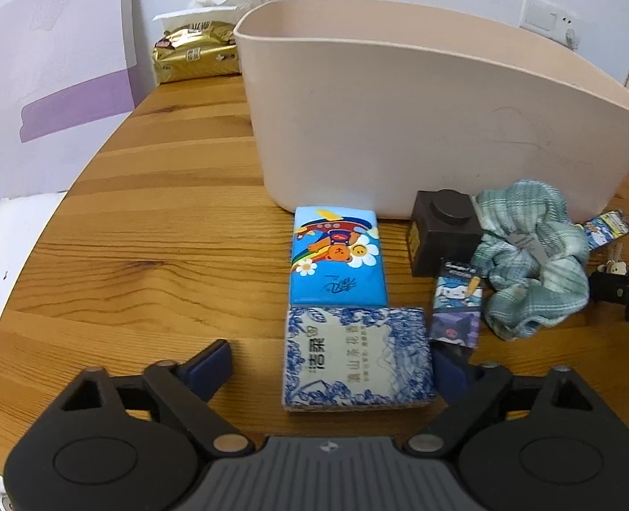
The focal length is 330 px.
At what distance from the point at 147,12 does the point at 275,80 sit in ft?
2.082

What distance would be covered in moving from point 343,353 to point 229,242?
0.353 feet

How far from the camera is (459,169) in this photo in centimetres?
16.1

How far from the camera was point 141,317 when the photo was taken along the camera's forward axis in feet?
0.559

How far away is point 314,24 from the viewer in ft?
0.840

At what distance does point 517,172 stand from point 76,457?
0.710ft

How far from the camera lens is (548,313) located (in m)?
0.116

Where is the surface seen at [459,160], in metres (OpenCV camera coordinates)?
(0.074, -0.050, 0.157)

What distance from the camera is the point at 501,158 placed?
0.151 metres

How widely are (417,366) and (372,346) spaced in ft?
0.070

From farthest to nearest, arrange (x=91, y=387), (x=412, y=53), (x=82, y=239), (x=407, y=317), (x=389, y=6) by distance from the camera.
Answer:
(x=389, y=6) > (x=82, y=239) > (x=407, y=317) > (x=412, y=53) > (x=91, y=387)

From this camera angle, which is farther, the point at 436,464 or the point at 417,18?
the point at 417,18

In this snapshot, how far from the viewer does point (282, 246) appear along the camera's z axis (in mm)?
201

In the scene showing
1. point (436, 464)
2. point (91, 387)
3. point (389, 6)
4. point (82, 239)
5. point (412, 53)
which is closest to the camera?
point (436, 464)

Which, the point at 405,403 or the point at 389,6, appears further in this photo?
the point at 389,6

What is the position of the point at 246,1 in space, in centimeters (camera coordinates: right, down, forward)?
(-10.9, -39.0, 39.5)

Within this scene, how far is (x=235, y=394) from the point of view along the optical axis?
14.4 centimetres

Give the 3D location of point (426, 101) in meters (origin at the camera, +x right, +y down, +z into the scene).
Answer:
(0.049, -0.068, 0.130)

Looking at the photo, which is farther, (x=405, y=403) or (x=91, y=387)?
(x=405, y=403)

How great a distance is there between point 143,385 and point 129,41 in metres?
0.666

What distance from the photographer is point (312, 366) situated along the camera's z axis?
0.130 meters

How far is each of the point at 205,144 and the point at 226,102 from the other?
0.092 meters

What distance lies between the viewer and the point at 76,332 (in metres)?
0.163
